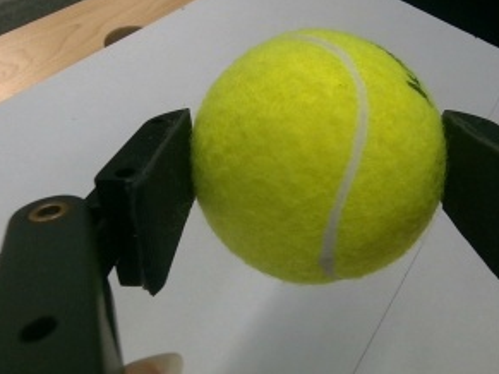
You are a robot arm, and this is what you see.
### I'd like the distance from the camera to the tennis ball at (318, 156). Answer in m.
That's 0.066 m.

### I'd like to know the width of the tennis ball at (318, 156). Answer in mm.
Somewhere near 55 mm.

